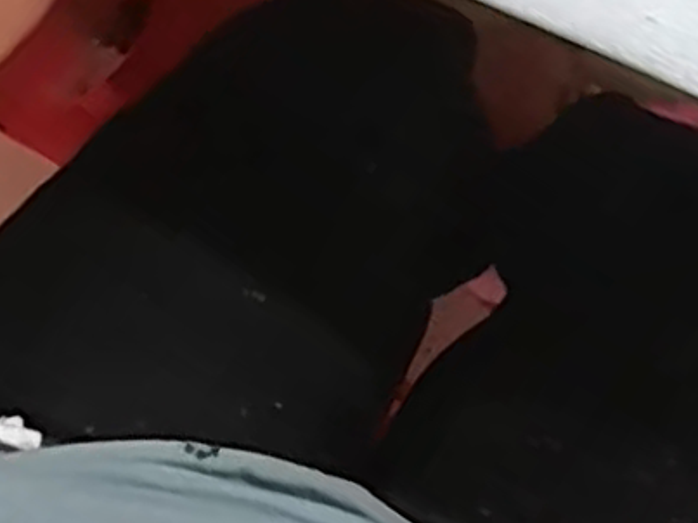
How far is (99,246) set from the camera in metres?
0.470

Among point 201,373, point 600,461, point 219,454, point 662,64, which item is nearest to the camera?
point 662,64

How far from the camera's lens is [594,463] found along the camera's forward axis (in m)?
0.437

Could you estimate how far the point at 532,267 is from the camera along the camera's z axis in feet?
1.597

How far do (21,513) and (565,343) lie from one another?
264 millimetres

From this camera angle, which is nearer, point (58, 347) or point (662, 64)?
point (662, 64)

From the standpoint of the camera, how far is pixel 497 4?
0.861 ft

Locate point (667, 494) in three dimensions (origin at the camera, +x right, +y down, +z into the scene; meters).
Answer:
(0.129, 0.094, 0.415)

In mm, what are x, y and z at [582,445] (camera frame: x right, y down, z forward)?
(101, 79, 443)

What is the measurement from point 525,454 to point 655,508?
6.1 centimetres

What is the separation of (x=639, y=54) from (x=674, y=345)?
22.3cm

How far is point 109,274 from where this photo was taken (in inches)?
18.55

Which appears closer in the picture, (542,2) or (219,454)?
(542,2)

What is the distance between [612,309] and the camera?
467 mm

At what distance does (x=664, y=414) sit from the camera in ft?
1.422

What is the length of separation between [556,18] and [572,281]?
9.40 inches

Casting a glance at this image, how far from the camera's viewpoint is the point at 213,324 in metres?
0.482

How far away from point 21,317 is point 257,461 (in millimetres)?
142

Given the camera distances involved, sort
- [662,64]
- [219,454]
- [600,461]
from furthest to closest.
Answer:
[600,461] > [219,454] > [662,64]

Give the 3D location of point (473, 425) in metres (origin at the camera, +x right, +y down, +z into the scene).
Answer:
(0.056, 0.073, 0.464)

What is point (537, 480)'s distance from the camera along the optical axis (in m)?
0.443

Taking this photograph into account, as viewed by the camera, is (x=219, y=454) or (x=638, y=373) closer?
(x=219, y=454)

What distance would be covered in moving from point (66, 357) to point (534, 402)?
20.5cm
